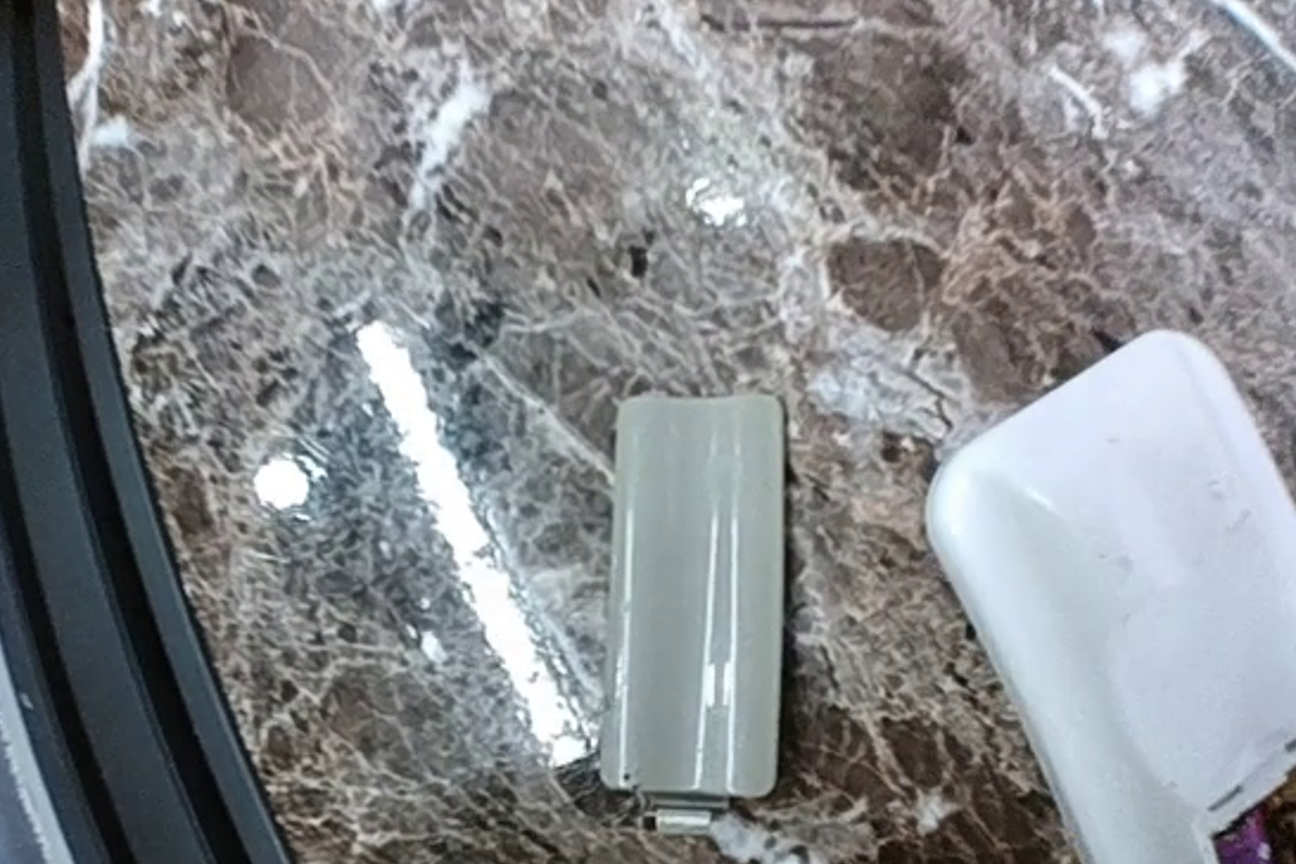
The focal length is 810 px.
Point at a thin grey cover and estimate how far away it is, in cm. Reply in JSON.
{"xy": [699, 521], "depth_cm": 11.0}
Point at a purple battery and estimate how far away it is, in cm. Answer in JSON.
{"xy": [1242, 848], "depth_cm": 7.2}
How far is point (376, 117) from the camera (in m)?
0.136
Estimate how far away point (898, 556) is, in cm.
10.7
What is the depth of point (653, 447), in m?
0.114
